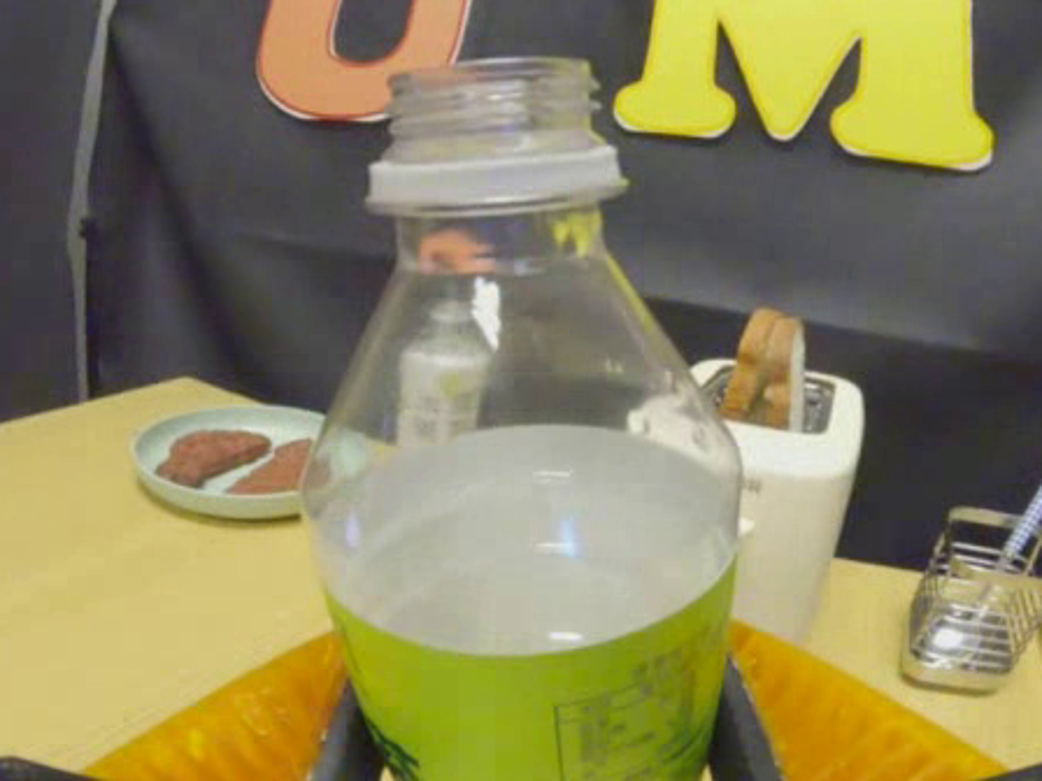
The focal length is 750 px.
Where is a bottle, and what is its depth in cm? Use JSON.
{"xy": [526, 493], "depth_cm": 9.3}
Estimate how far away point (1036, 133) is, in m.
0.527
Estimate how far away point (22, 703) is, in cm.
26.1
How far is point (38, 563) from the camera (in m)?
0.400
